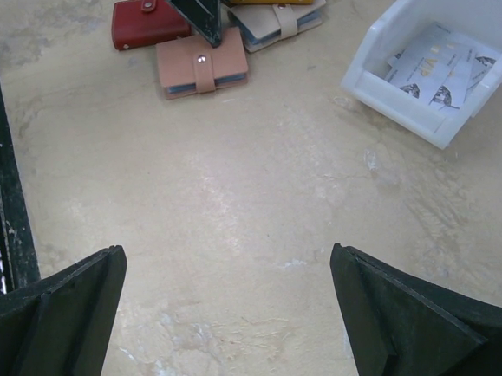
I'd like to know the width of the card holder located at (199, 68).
Somewhere near 4.1 inches.
